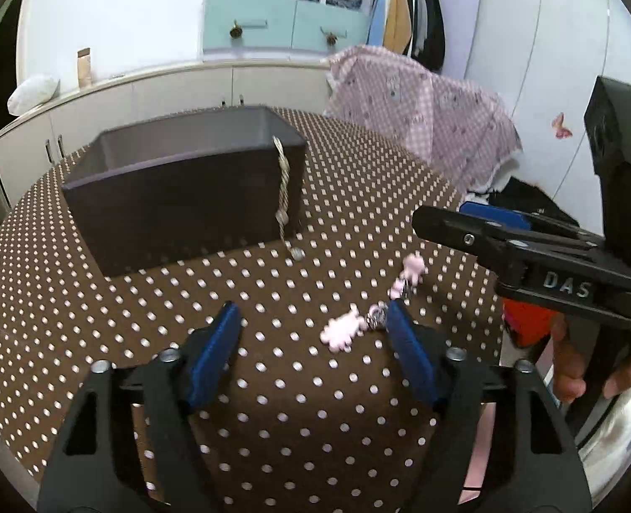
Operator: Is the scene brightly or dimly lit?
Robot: Brightly lit
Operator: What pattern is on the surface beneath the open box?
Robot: White polka dots on brown
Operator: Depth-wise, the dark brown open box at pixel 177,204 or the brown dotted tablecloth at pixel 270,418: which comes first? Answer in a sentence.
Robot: Between the dark brown open box at pixel 177,204 and the brown dotted tablecloth at pixel 270,418, the one that comes first in depth is the brown dotted tablecloth.
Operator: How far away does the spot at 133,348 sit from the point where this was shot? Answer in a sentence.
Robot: In this image, the depth of the spot at 133,348 is roughly 10.0 centimeters.
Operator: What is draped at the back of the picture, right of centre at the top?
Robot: It is a pale pink checked cloth.
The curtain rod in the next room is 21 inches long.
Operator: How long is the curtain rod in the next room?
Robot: 21 inches
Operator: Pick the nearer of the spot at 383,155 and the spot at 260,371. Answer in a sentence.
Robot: Of the spot at 383,155 and the spot at 260,371, the camera is closer to the spot at 260,371.
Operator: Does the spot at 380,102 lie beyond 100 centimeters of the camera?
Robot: No
